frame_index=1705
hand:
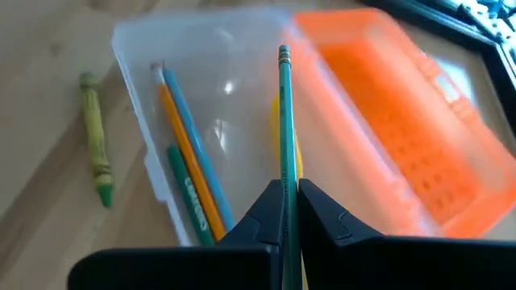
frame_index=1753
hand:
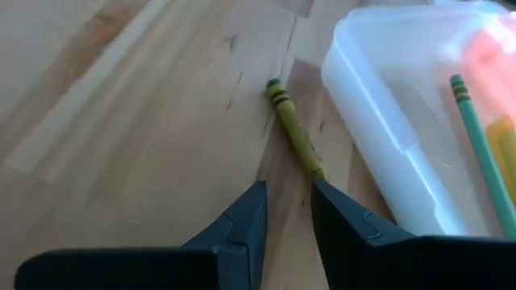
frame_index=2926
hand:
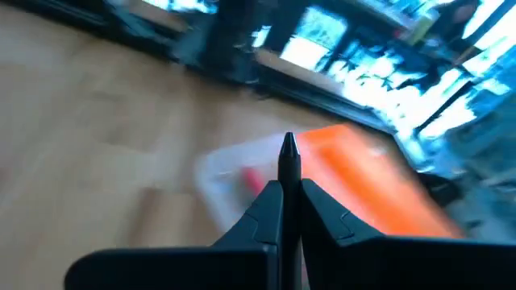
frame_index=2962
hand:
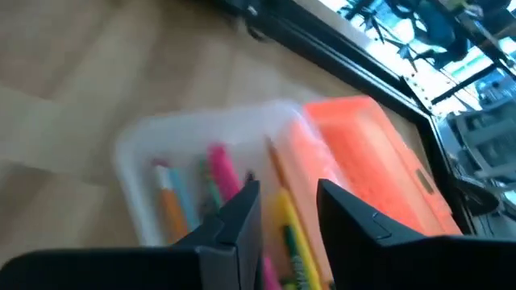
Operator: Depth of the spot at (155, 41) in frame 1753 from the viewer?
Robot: about 13.3 cm
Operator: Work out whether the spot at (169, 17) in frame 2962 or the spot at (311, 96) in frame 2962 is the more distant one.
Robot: the spot at (311, 96) in frame 2962
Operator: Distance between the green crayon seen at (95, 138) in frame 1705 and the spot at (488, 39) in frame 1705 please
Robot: about 49.7 cm
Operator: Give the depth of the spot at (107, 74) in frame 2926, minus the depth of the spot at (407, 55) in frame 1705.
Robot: 4.4 cm
